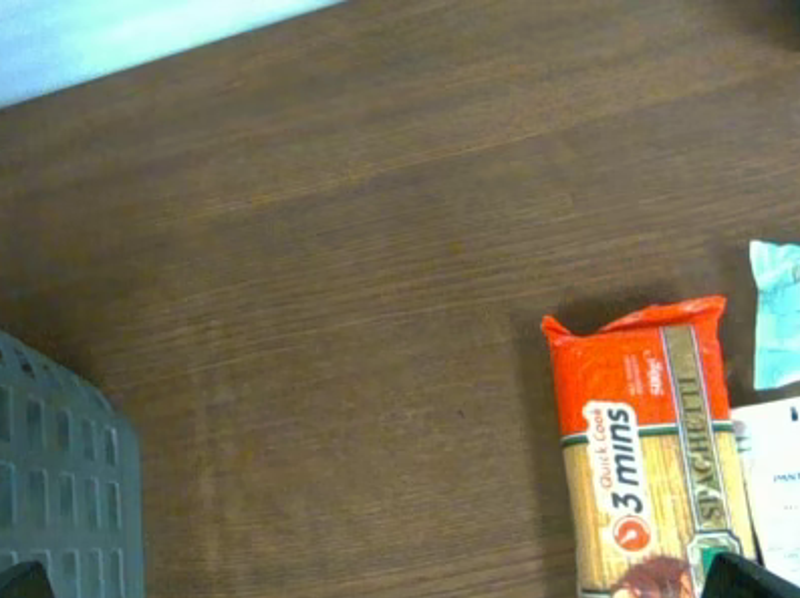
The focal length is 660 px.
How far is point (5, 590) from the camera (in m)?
0.083
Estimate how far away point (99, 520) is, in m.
0.340
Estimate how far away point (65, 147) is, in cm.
49.2
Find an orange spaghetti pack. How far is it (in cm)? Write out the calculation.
Pixel: (651, 460)
Opposite edges: (575, 526), (747, 505)
Apparent size = sqrt((747 - 575)**2 + (526 - 505)**2) = 173 px
Real size ~ 8.1 cm
Depth = focal length * real size / apparent size = 660 * 8.1 / 173 = 30.9 cm
